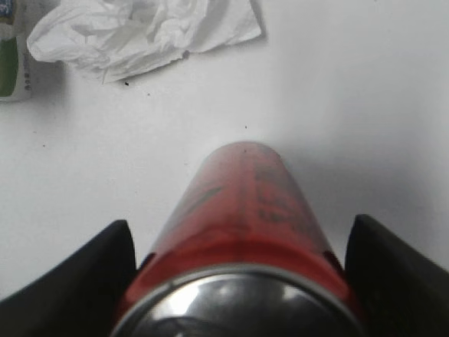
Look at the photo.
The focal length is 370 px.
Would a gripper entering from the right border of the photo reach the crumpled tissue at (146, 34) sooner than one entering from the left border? No
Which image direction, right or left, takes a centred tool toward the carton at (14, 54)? Left
